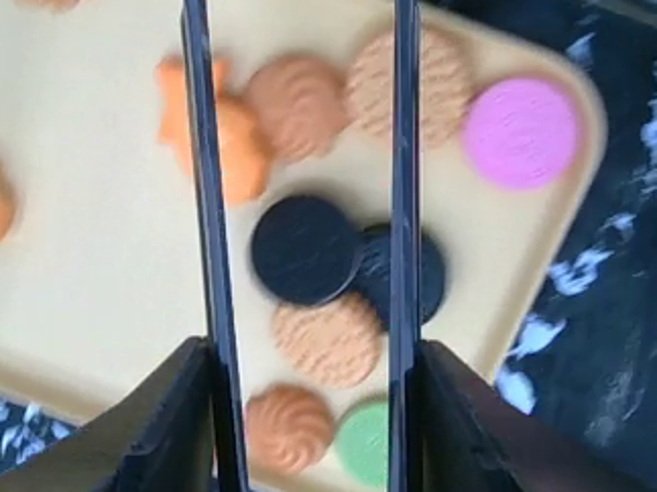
<question>If we keep only the pixel columns to the right of the orange cookie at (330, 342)'s center, is the pink disc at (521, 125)'s center kept?</question>
<answer>yes</answer>
<question>If the photo were cut along a vertical line running between the pink disc and the orange cookie, which piece would hold the orange cookie, the right or left one?</question>
<answer>left</answer>
<question>If the camera rolled a full turn around its lens axis, which side of the image would the tray at (55, 318) be on, right or left?</question>
<answer>left</answer>
<question>In image coordinates where y increases downward, which object has the bigger y value: the orange cookie or the pink disc?</question>
<answer>the orange cookie</answer>
